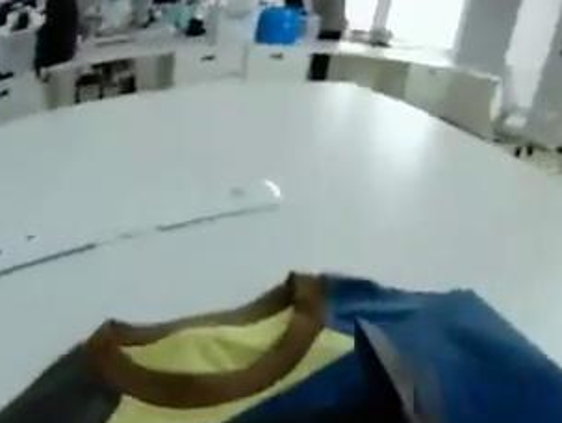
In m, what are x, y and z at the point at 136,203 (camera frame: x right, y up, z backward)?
(-0.137, 0.013, -0.352)

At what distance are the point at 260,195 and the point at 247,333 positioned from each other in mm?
178

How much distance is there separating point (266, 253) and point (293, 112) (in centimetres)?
43.5

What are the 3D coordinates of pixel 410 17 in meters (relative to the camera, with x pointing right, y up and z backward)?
(1.611, 2.887, -5.043)

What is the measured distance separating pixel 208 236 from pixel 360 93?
694 millimetres

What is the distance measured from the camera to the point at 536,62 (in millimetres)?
3499

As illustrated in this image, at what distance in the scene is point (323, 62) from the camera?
3.486 metres

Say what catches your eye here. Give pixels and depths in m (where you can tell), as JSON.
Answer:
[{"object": "long clear ruler-like strip", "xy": [121, 230]}, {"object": "brown collar", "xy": [204, 351], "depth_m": 0.194}, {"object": "white table", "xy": [140, 166], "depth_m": 0.432}]

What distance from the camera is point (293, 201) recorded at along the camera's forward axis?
0.360m

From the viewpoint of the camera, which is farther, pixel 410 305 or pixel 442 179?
pixel 442 179

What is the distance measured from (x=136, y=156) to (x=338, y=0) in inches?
173.13

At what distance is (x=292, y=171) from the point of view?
425 mm

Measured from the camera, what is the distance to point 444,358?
188 mm

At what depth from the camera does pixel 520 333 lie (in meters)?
0.206

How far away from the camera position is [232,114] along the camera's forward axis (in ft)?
2.086

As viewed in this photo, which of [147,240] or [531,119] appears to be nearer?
[147,240]

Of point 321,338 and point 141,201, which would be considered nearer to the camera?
point 321,338

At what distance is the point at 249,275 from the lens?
26.1 centimetres
